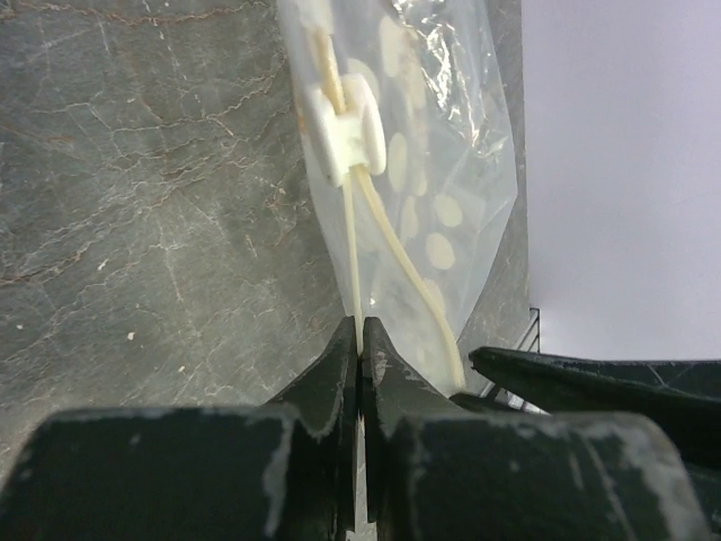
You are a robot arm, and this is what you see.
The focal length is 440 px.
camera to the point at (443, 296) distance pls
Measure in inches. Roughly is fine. Estimated at 15 inches.
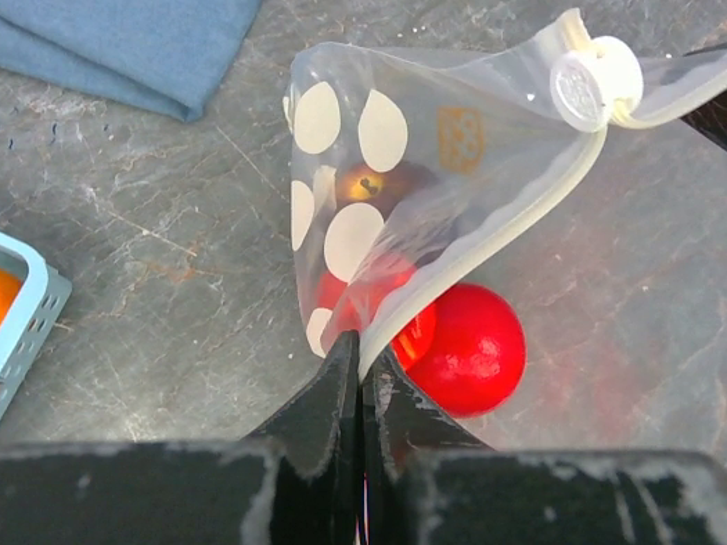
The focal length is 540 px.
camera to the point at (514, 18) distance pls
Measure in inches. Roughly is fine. Estimated at 17 inches.
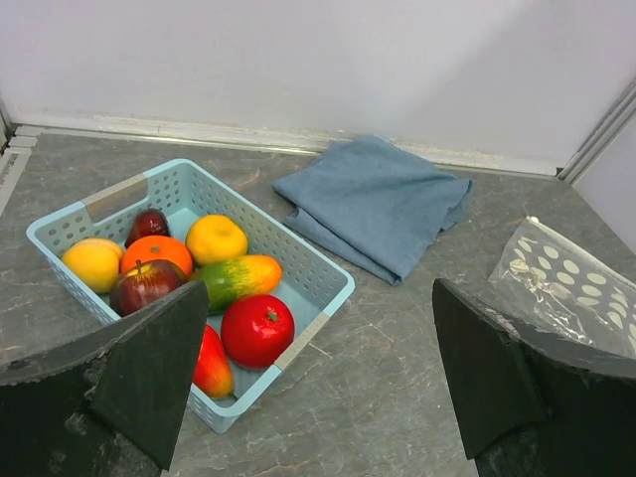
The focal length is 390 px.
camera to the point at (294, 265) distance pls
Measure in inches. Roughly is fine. Estimated at 19 inches.
